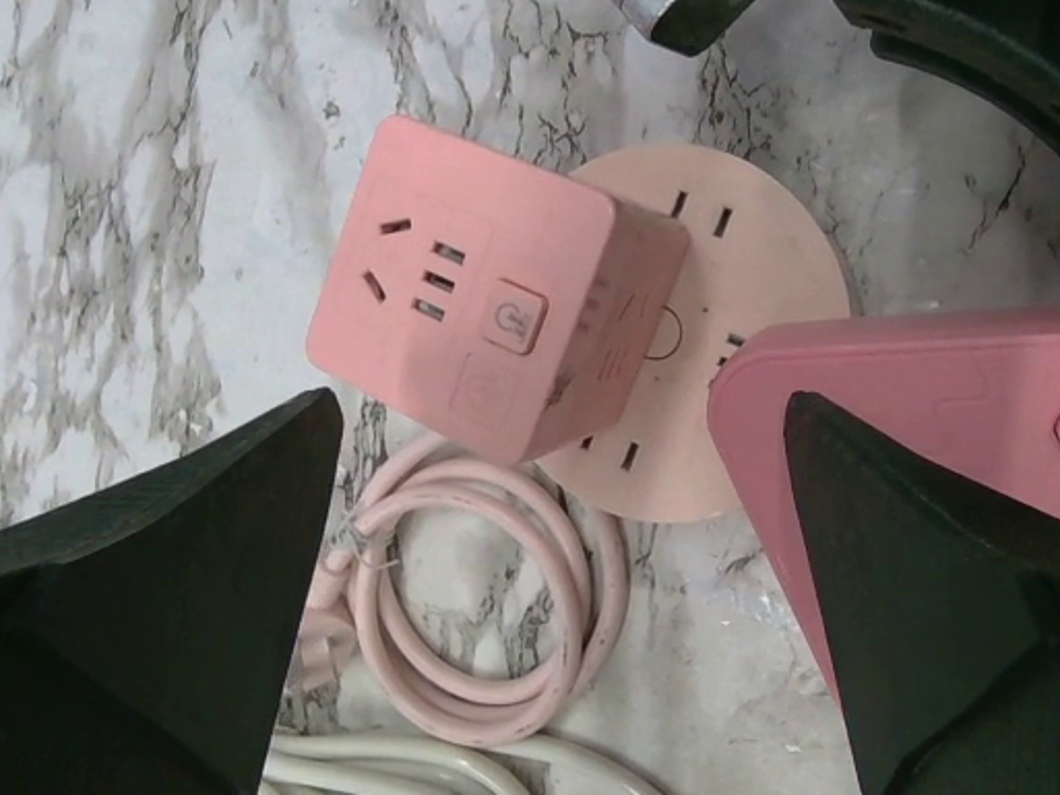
Q: What width must the gripper clear to close on the pink square adapter cube located at x=499, y=290?
Options: 15.7 cm | 4.1 cm | 2.1 cm | 8.1 cm
A: 8.1 cm
Q: Which of these two is further from the camera: the pink square adapter cube located at x=499, y=290, the round peach socket disc located at x=761, y=267?
Options: the round peach socket disc | the pink square adapter cube
A: the round peach socket disc
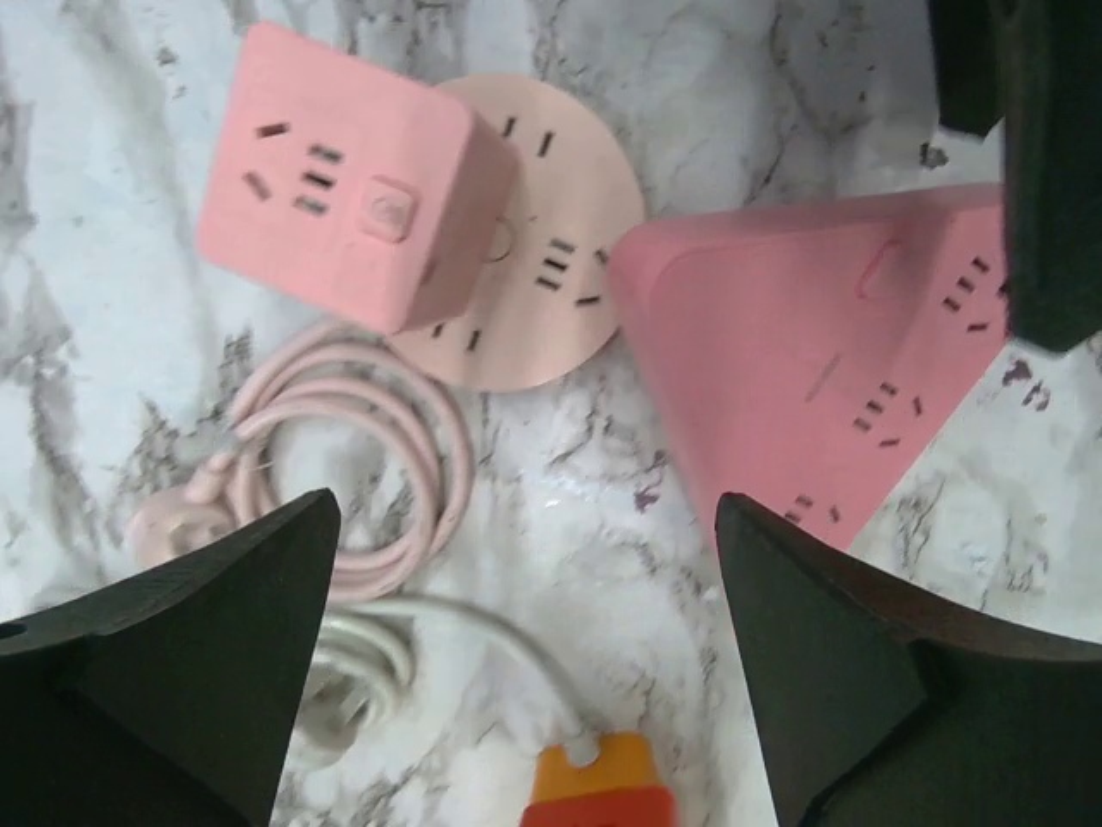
Q: Which of these two is further from the camera: the round peach socket disc located at x=541, y=314, the pink square adapter cube located at x=362, y=185?
Options: the round peach socket disc | the pink square adapter cube
A: the round peach socket disc
